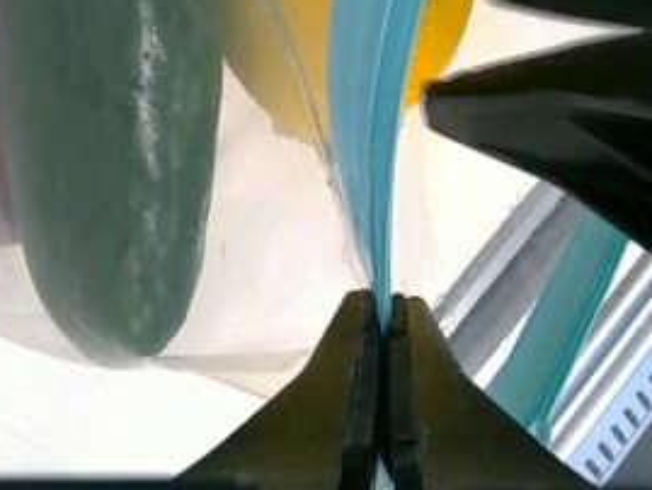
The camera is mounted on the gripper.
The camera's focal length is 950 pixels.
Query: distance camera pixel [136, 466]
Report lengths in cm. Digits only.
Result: 33.1
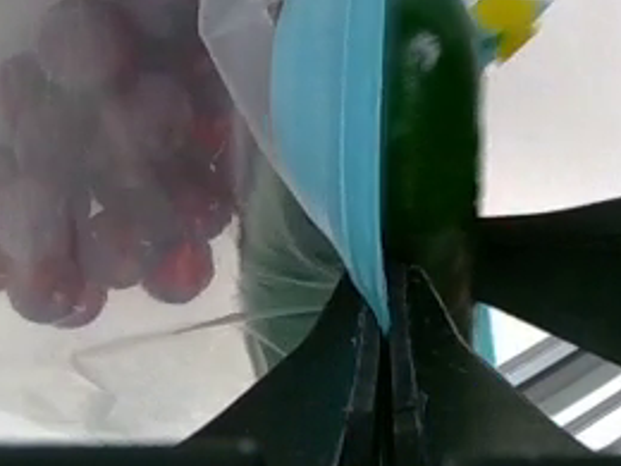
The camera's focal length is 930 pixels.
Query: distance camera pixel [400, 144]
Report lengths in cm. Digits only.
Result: 13.6
